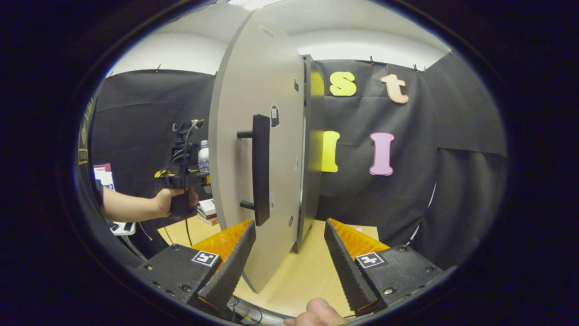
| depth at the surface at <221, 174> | 5.8 inches |
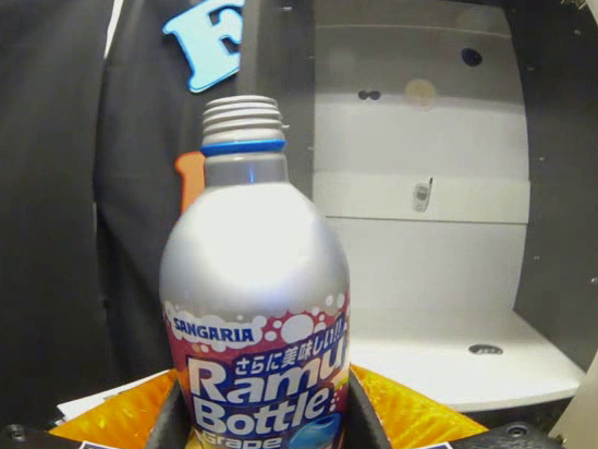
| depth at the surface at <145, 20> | 32.2 inches |
